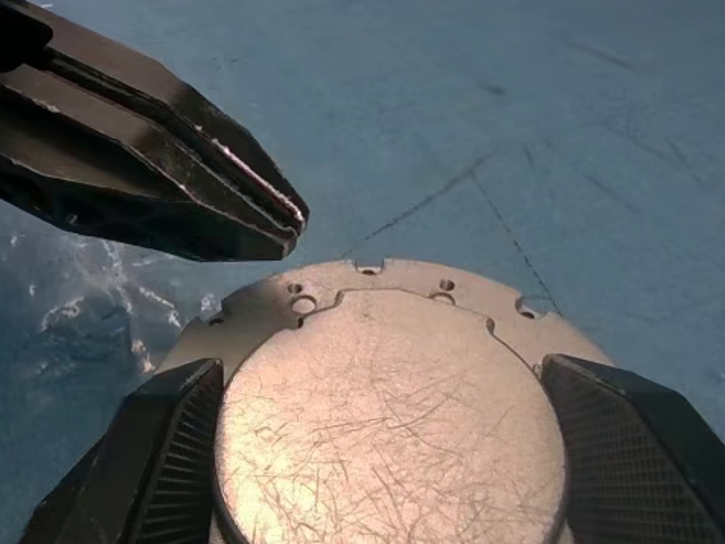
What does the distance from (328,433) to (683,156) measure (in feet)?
0.68

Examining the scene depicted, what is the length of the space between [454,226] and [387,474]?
12.4 cm

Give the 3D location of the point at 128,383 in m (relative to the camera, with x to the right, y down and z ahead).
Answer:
(-0.059, 0.028, 0.146)

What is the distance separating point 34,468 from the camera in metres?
0.13

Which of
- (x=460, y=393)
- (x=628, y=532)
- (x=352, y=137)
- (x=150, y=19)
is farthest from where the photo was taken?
(x=150, y=19)

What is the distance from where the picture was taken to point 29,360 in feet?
0.49

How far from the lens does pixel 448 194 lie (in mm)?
212

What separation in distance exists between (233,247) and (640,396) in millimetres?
66

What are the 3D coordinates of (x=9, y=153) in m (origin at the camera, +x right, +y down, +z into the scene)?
(-0.054, -0.018, 0.088)

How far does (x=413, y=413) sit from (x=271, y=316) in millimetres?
34

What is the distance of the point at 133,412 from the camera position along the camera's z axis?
0.08 metres

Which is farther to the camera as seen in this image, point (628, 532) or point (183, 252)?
point (183, 252)

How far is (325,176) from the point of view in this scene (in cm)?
21.3

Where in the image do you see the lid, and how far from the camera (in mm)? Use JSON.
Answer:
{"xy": [390, 447], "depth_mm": 91}

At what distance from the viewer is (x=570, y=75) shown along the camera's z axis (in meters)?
0.28

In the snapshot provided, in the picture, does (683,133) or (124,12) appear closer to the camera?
(683,133)

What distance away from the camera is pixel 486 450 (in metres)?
0.09

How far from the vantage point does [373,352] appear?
10.5 cm
